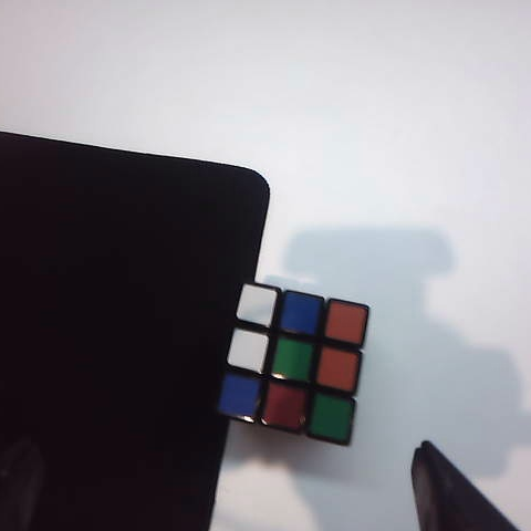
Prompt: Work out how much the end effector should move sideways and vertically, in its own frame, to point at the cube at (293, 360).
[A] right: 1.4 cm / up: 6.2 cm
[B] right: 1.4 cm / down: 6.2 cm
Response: B

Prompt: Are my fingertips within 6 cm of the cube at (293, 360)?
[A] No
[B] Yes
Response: A

